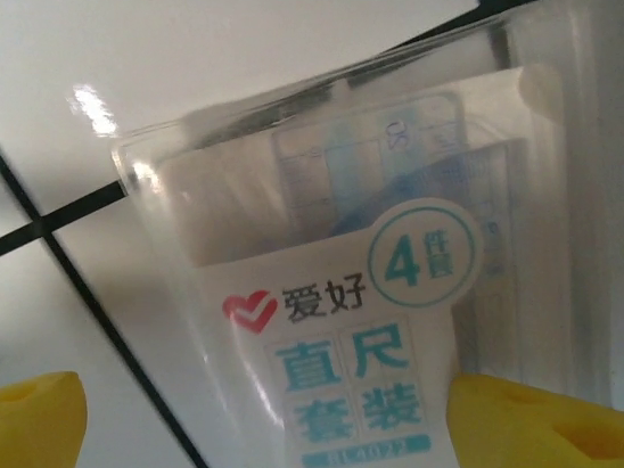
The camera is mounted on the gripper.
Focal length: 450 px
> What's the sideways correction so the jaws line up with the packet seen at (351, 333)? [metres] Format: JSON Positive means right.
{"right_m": 0.020}
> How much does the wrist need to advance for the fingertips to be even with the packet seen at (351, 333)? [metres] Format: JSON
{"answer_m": 0.013}
